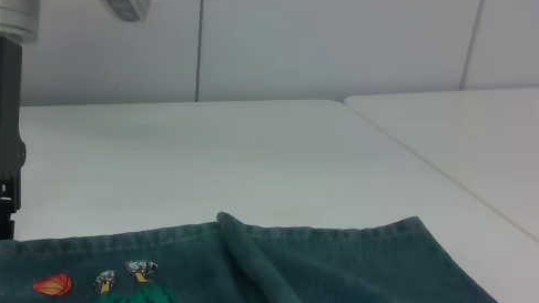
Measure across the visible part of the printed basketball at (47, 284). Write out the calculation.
Actual span ≈ 2.7 cm
Endpoints: (33, 284), (72, 284)
Apparent span = 72 − 33 = 39 px
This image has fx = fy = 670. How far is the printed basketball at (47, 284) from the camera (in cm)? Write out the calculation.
Depth = focal length × actual span ÷ apparent span = 670 × 2.7 ÷ 39 = 46.4 cm
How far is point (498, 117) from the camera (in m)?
0.849
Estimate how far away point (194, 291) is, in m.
0.473
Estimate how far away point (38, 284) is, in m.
0.472
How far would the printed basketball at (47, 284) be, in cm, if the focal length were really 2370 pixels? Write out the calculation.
Depth = focal length × actual span ÷ apparent span = 2370 × 2.7 ÷ 39 = 164.1 cm
